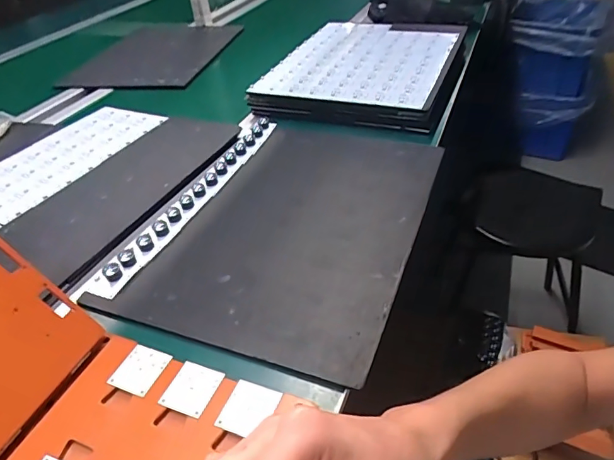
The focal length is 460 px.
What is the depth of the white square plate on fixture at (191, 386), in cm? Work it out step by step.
Endpoints: (205, 366), (177, 411)
Physical size: about 4.9 cm
Apparent size = sqrt((205 - 177)^2 + (411 - 366)^2) = 53 px
Depth = focal length * physical size / apparent size = 460 * 4.9 / 53 = 42.5 cm
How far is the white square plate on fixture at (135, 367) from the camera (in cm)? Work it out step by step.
Endpoints: (155, 349), (124, 391)
Physical size: about 5.0 cm
Apparent size = sqrt((155 - 124)^2 + (391 - 349)^2) = 52 px
Depth = focal length * physical size / apparent size = 460 * 5.0 / 52 = 44.2 cm
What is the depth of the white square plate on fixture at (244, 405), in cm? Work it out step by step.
Endpoints: (262, 386), (235, 434)
Physical size: about 4.9 cm
Apparent size = sqrt((262 - 235)^2 + (434 - 386)^2) = 55 px
Depth = focal length * physical size / apparent size = 460 * 4.9 / 55 = 41.0 cm
